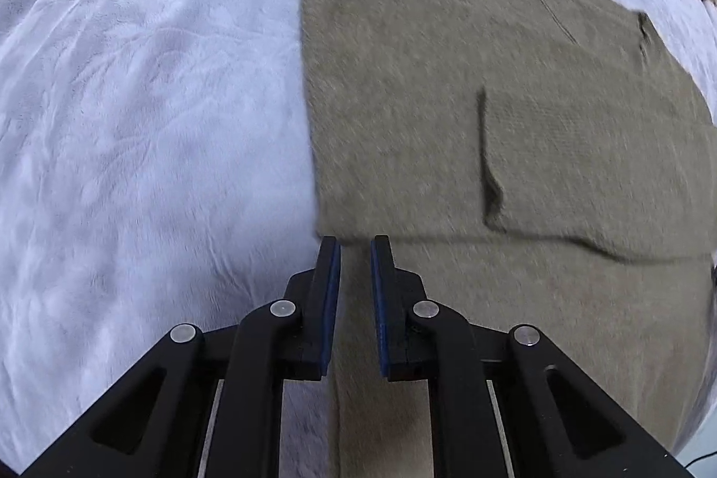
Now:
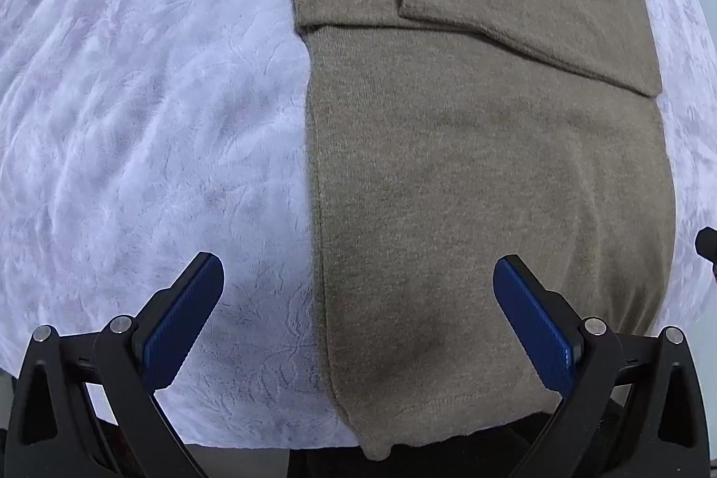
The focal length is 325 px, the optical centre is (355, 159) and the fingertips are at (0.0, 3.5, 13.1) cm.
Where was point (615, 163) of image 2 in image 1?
[666, 357]
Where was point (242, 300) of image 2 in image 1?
out of view
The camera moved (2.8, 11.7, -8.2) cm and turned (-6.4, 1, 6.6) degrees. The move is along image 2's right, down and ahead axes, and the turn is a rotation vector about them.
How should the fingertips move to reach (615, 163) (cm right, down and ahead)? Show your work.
Match in image 1: (666, 357)
Lens distortion: too large to triangulate
Depth ≈ 23.3 cm
Right of the camera ≈ 24.3 cm
Down from the camera ≈ 0.4 cm
Offset = (right, down, depth) − fingertips = (24.3, 0.4, 23.3) − (0.0, 3.5, 13.1) = (24.3, -3.1, 10.2) cm
If I closed now, would that point be between the fingertips? no
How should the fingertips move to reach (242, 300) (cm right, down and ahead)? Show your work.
Match in image 1: out of view, so can't triangulate
Depth ≈ 18.6 cm
Right of the camera ≈ -7.3 cm
Down from the camera ≈ 9.1 cm
Offset = (right, down, depth) − fingertips = (-7.3, 9.1, 18.6) − (0.0, 3.5, 13.1) = (-7.3, 5.6, 5.5) cm
If I closed now, would that point be between the fingertips? no
